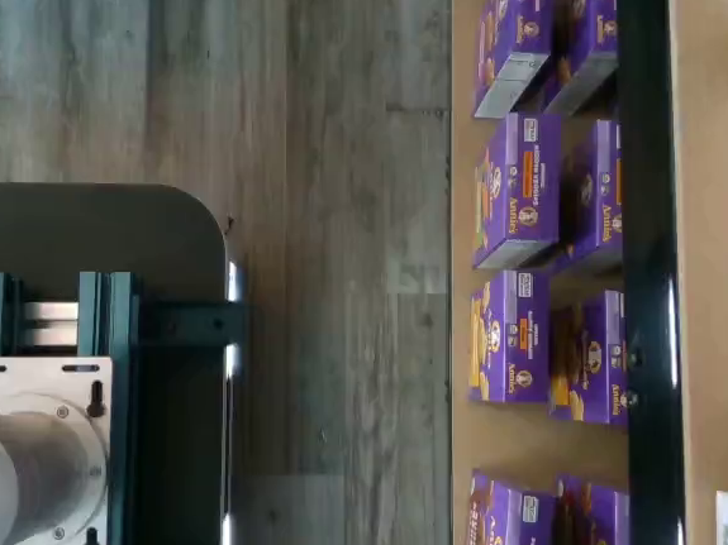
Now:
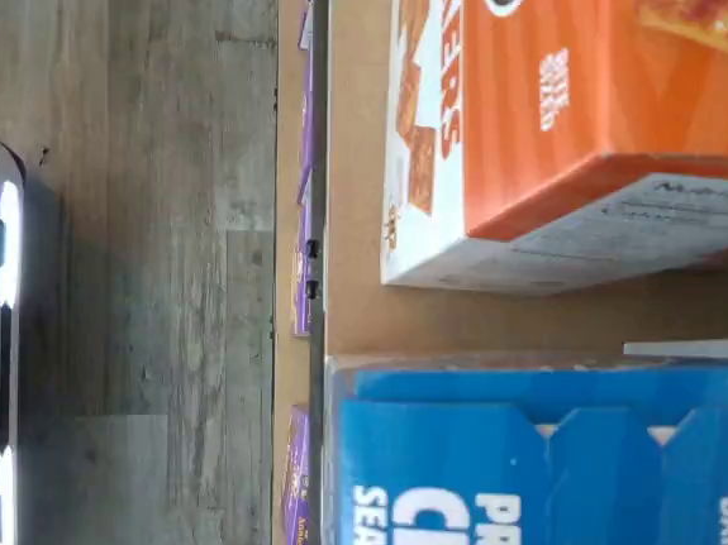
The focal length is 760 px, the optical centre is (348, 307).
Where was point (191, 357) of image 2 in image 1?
[365, 418]
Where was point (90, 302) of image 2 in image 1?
[271, 365]
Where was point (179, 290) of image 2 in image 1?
[353, 353]
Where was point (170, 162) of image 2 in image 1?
[344, 230]
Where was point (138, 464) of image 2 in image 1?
[317, 525]
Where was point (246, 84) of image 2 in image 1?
[415, 152]
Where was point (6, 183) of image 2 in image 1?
[231, 264]
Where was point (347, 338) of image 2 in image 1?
[712, 460]
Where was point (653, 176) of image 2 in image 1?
out of view
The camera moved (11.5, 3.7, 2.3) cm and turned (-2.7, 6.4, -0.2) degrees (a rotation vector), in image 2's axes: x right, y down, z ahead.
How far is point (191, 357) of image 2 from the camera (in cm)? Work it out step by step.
In image 1: (365, 418)
Lens distortion: small
Corrected for the turn = (365, 418) rotated by (2.7, -6.4, 0.2) degrees = (280, 382)
Parallax in x = 280 - 191 = 89 px
Pixels from centre = 280 - 348 = -68 px
Depth = (focal length × move right - pixels from centre × move ahead) / parallax = (760 × 11.5 - (-68) × 2.3) / 89 = (8740 - (-156.4)) / 89 = 8896.4 / 89 = 100.0 cm
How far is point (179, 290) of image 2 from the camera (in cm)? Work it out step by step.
In image 1: (353, 353)
Lens distortion: small
Corrected for the turn = (353, 353) rotated by (2.7, -6.4, 0.2) degrees = (268, 317)
Parallax in x = 268 - 179 = 89 px
Pixels from centre = 268 - 348 = -80 px
Depth = (focal length × move right - pixels from centre × move ahead) / parallax = (760 × 11.5 - (-80) × 2.3) / 89 = (8740 - (-184)) / 89 = 8924 / 89 = 100.3 cm
